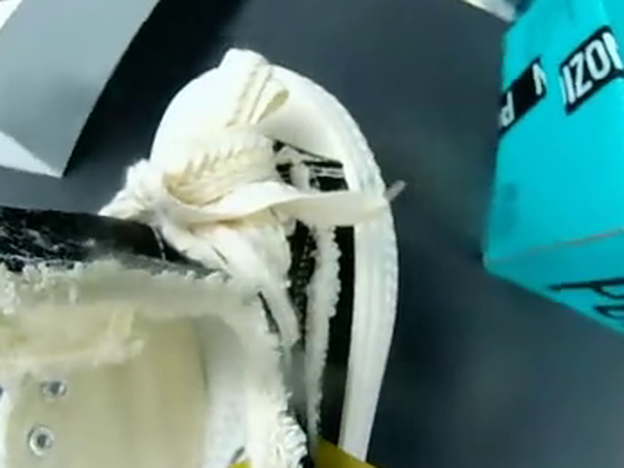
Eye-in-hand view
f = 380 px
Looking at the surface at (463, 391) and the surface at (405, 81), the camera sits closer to the surface at (463, 391).
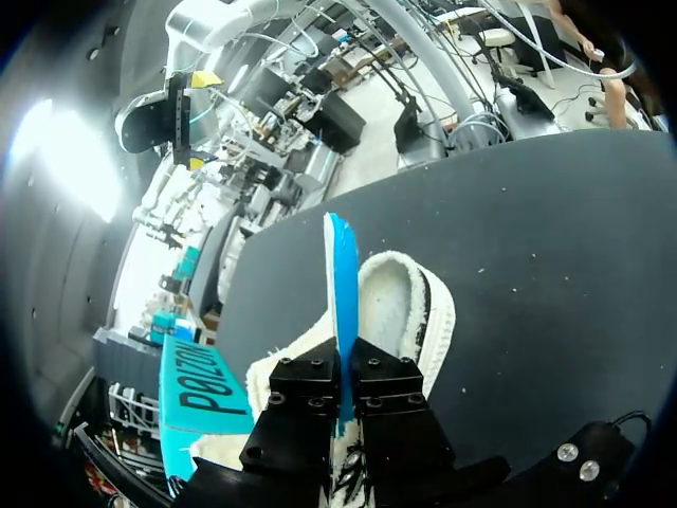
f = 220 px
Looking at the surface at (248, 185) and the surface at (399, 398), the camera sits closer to the surface at (399, 398).
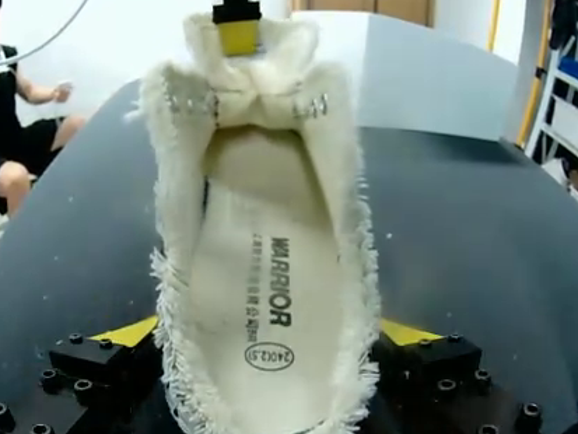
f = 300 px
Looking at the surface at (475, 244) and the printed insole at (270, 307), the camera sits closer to the printed insole at (270, 307).
